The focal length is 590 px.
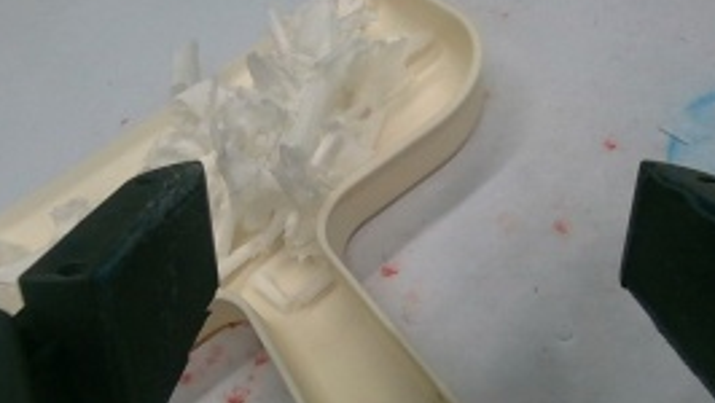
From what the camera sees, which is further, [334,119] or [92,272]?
[334,119]

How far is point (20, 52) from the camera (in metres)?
0.289

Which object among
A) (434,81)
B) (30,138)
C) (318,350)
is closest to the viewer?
(318,350)

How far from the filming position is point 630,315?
12.7cm

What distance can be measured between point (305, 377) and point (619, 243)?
0.084 m

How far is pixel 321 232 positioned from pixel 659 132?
9.4 centimetres

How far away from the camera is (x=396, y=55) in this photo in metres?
0.185

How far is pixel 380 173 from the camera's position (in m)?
0.155

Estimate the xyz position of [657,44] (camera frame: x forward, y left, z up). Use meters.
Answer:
(0.170, -0.089, 0.046)

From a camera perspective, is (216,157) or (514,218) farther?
(216,157)

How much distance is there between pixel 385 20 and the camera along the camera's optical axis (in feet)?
0.686

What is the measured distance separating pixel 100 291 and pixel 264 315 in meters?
0.090

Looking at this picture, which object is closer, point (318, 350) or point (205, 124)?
point (318, 350)

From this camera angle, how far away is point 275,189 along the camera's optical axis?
0.509 ft

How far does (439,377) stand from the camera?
0.133 m

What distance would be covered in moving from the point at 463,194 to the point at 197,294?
0.085 metres

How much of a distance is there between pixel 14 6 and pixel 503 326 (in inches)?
12.22

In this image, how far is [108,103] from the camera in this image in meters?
0.240

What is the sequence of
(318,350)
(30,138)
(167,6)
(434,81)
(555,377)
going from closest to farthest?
1. (555,377)
2. (318,350)
3. (434,81)
4. (30,138)
5. (167,6)

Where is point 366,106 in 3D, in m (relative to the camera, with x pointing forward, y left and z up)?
(0.183, -0.003, 0.029)

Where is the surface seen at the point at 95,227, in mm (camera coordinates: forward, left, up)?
(83, 36, -4)

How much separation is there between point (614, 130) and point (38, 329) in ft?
0.470

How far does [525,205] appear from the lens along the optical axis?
15.2cm
